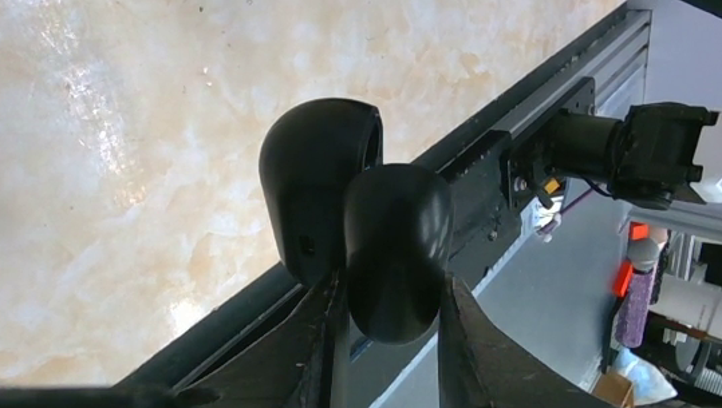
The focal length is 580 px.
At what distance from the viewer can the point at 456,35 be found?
40.9 centimetres

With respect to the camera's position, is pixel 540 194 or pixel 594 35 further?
pixel 594 35

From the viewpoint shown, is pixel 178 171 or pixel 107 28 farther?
pixel 178 171

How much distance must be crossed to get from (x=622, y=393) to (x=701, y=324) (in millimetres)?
2261

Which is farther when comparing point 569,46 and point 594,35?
point 594,35

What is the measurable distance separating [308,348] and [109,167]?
0.175 meters

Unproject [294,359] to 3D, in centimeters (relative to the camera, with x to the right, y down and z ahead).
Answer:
(-1.0, 2.4, 9.0)

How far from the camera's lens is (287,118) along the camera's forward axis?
123 mm

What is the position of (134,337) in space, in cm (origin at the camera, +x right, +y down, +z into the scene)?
(-10.2, 6.0, 26.5)

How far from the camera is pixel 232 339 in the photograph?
0.313m

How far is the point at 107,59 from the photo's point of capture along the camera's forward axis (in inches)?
8.98

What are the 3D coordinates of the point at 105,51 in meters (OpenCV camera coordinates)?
(-0.097, -0.058, 0.226)

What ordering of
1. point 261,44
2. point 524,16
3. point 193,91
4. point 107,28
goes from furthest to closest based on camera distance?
point 524,16, point 261,44, point 193,91, point 107,28

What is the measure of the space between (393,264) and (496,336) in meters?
0.025

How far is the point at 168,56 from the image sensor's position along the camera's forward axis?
9.70 inches

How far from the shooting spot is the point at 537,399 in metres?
0.074

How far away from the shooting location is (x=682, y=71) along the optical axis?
0.752 metres

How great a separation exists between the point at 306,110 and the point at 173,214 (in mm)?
163

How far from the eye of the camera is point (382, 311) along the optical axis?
126 mm

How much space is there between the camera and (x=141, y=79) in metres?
0.240

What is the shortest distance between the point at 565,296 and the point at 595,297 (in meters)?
0.149

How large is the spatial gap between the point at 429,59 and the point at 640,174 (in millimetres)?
220

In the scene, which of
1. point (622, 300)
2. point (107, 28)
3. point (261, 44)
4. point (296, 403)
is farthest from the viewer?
point (622, 300)
